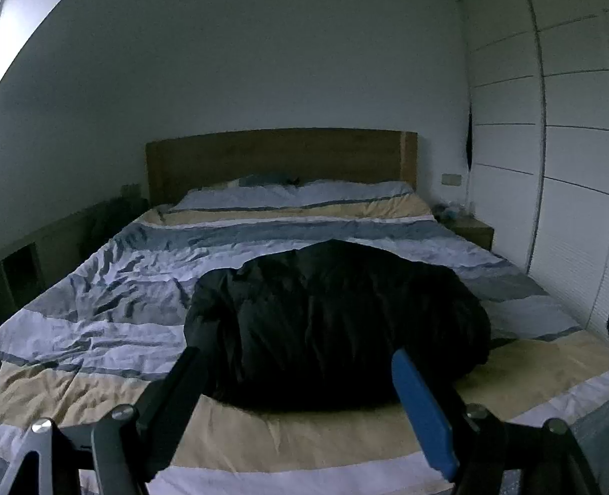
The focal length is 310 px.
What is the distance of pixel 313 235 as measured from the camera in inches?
52.62

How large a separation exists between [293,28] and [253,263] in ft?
6.421

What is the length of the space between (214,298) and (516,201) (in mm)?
1890

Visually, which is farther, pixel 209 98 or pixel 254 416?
pixel 209 98

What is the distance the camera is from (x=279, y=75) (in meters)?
1.878

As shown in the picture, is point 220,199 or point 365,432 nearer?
point 365,432

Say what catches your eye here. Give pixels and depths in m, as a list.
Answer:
- bed [254, 451]: 0.357 m
- black jacket [335, 326]: 0.442 m

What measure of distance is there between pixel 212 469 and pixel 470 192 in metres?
2.448

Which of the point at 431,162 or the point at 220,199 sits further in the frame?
the point at 431,162

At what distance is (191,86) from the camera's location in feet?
6.055

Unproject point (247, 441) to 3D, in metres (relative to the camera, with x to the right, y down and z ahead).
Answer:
(-0.082, 0.276, 0.374)

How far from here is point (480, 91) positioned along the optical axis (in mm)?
1809

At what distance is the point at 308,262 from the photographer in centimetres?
59.8

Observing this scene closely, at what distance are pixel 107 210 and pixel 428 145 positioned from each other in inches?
92.27

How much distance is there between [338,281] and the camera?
52.7 cm

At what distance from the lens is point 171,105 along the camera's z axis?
6.136ft

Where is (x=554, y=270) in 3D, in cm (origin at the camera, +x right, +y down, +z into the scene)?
(138.7, 10.0, 129.3)

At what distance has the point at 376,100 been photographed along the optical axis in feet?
6.414
